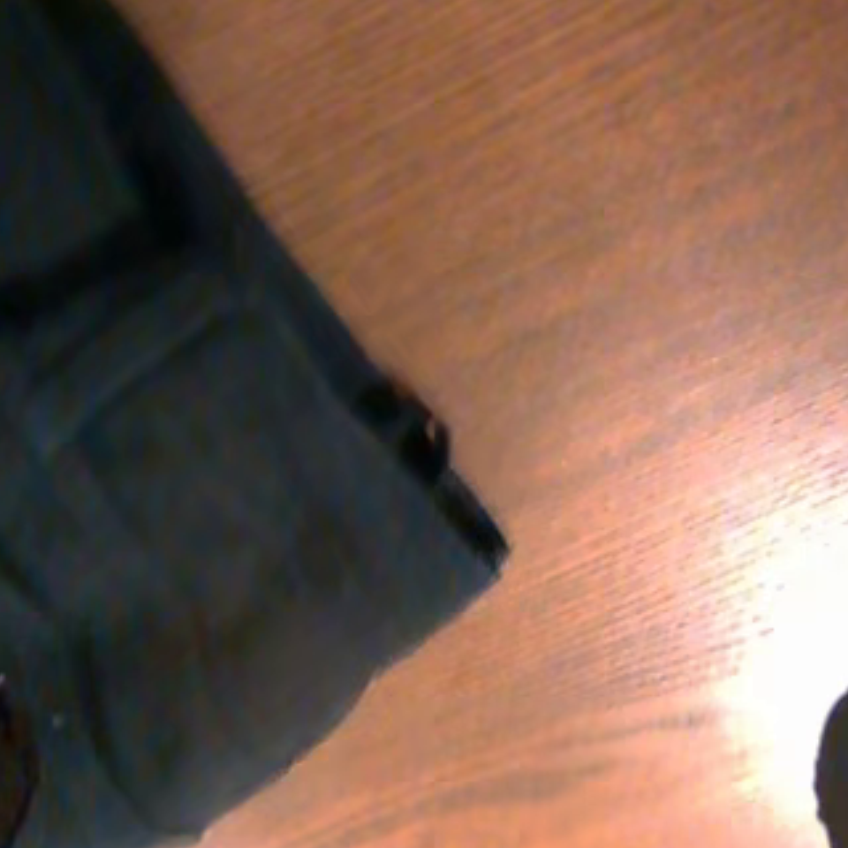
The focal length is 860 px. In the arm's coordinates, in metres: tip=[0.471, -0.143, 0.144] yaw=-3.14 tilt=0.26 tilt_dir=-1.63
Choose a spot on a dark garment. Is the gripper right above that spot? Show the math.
Dark garment: pixel (6, 438)
Going straight down, the gripper lands at: (421, 441)
Offset right in the picture: about -0.117 m
Offset up in the picture: about 0.000 m
Picture right, in the arm's axes = (cos(yaw), sin(yaw)) = (cos(-3.14), sin(-3.14)) = (-1.000, -0.002)
Picture up, in the arm's axes = (-sin(yaw), cos(yaw)) = (0.002, -1.000)
Move = offset right * picture right + offset up * picture up = -0.117 * (-1.000, -0.002) + 0.000 * (0.002, -1.000) = (0.117, 0.000) m
Target = tip + move = (0.471, -0.143) + (0.117, 0.000) = (0.588, -0.143) m
Distance to move = sqrt(0.117^2 + 0.000^2) = 0.117 m
Lined up (within 0.02 m)? 0.117 >= 0.02, so no
